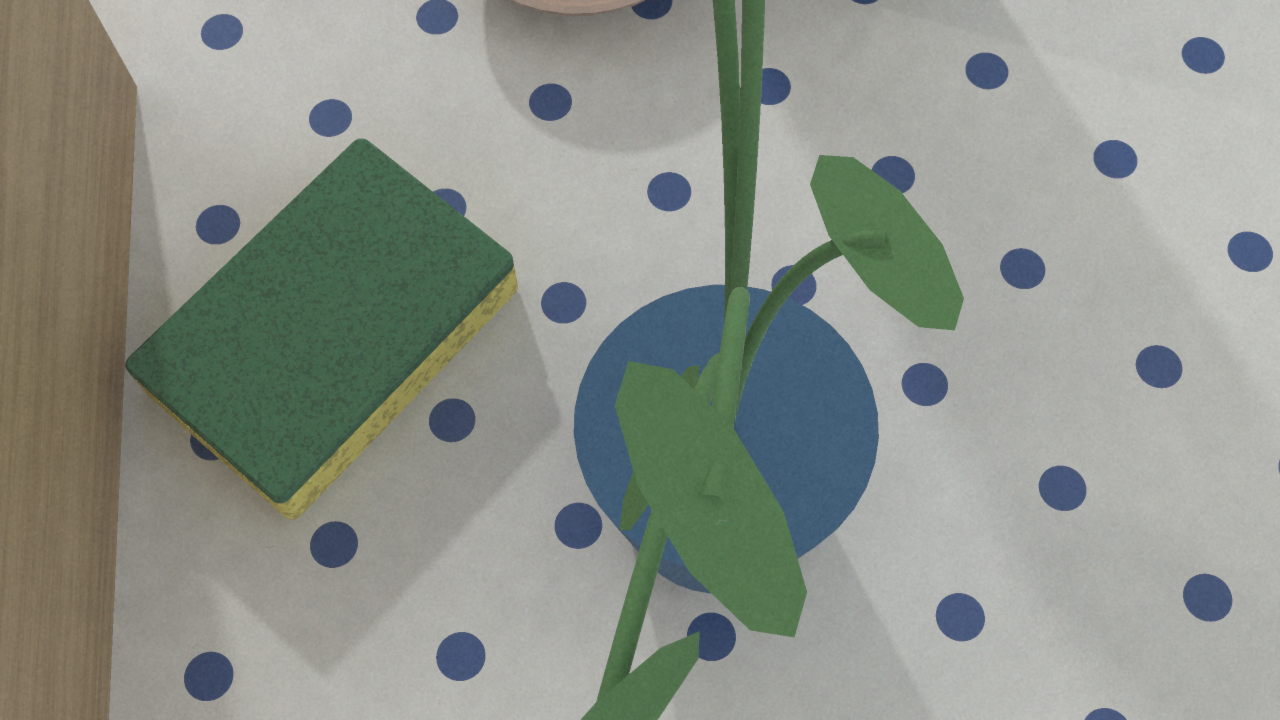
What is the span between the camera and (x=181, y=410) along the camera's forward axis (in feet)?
1.679

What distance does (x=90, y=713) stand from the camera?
484mm

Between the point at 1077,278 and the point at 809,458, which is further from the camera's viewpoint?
the point at 1077,278

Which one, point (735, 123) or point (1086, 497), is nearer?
point (735, 123)

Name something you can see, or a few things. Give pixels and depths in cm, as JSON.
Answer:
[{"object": "sponge", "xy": [325, 326], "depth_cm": 52.2}]

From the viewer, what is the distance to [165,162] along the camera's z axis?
0.573 metres

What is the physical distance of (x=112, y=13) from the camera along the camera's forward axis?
1.955 ft

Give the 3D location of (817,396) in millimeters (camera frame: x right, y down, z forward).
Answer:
(50, 10, 457)

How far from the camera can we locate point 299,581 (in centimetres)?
51.7

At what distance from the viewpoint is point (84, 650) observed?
48.3 cm

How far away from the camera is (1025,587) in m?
0.514

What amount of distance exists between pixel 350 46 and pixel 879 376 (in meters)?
0.224

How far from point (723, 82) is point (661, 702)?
4.55 inches

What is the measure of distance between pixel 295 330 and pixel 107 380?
0.063 meters

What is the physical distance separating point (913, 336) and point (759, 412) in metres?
0.110

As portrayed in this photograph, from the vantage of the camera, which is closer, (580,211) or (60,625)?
(60,625)

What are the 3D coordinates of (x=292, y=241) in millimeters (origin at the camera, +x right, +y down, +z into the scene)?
(-113, -39, 533)

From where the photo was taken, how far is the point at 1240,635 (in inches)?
19.99
